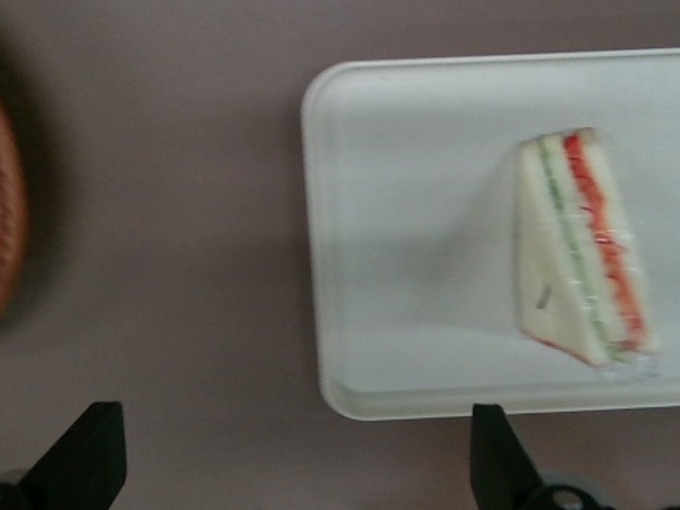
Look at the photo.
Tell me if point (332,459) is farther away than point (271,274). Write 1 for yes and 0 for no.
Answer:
1
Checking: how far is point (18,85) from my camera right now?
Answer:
36.6 cm
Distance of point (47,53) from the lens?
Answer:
35.8 cm
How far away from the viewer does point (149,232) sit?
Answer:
40.6 cm
